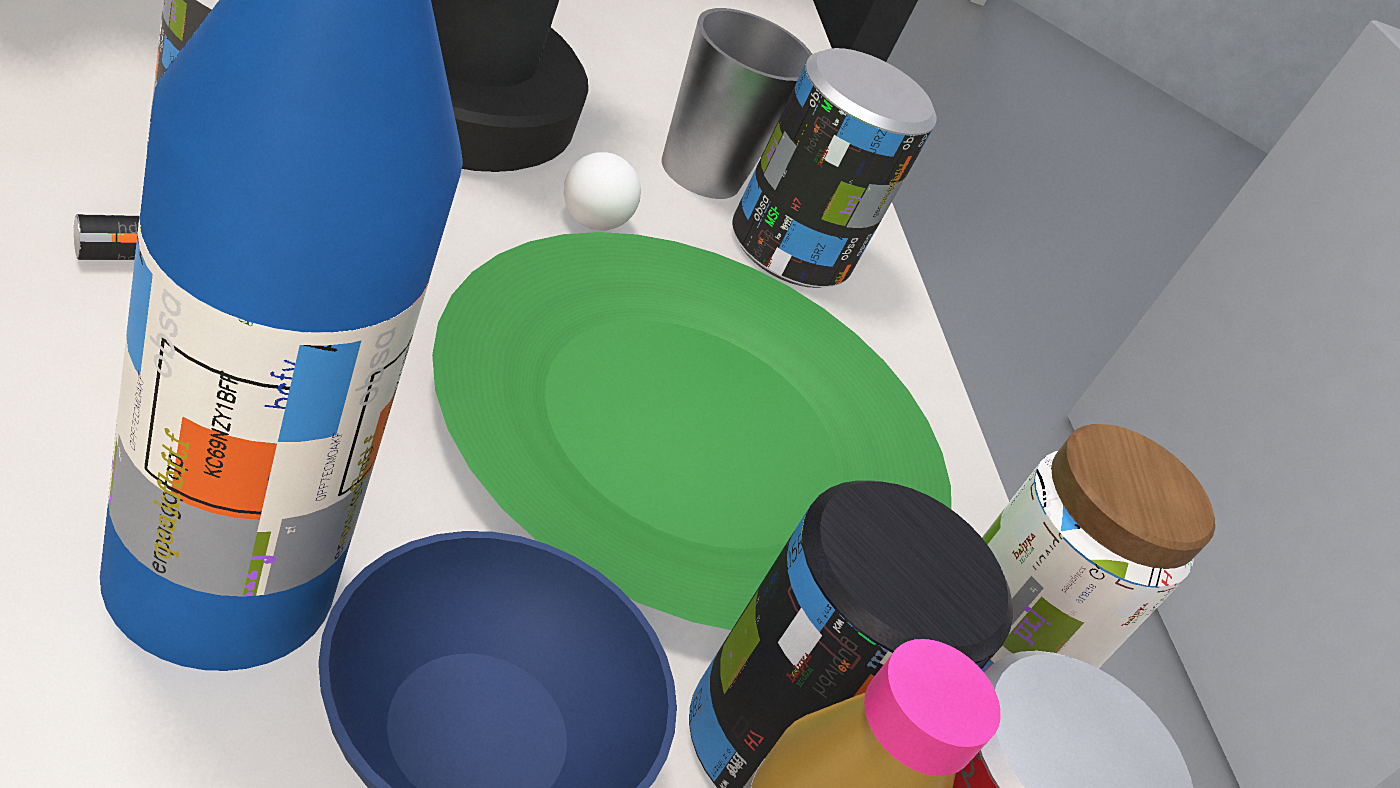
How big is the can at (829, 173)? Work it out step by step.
Real size ≈ 12.6 cm
Endpoints: (778, 277), (886, 62)
Size in pixels = √((886 − 778)² + (277 − 62)²) = 241 px
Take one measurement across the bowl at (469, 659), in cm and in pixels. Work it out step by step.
Real size ≈ 11.4 cm
Endpoints: (319, 659), (667, 659)
Size in pixels = 667 − 319 = 348 px
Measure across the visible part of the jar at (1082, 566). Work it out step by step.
Real size ≈ 6.7 cm
Endpoints: (1012, 499), (1141, 623)
Size in pixels = √((1141 − 1012)² + (623 − 499)²) = 179 px
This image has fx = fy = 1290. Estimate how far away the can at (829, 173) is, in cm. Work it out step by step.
Distance from the camera = focal length × real size ÷ size in pixels = 1290 × 12.6 ÷ 241 = 67.4 cm
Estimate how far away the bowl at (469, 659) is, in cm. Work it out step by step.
Distance from the camera = focal length × real size ÷ size in pixels = 1290 × 11.4 ÷ 348 = 42.3 cm
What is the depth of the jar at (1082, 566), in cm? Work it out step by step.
Distance from the camera = focal length × real size ÷ size in pixels = 1290 × 6.7 ÷ 179 = 48.3 cm
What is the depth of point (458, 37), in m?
0.65
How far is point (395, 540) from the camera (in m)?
0.48
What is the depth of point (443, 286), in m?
0.59
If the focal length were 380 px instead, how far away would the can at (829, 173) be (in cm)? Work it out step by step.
Distance from the camera = focal length × real size ÷ size in pixels = 380 × 12.6 ÷ 241 = 19.9 cm
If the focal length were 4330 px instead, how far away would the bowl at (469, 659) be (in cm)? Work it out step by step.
Distance from the camera = focal length × real size ÷ size in pixels = 4330 × 11.4 ÷ 348 = 141.8 cm
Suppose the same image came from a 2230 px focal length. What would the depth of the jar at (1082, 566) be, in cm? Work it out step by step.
Distance from the camera = focal length × real size ÷ size in pixels = 2230 × 6.7 ÷ 179 = 83.5 cm
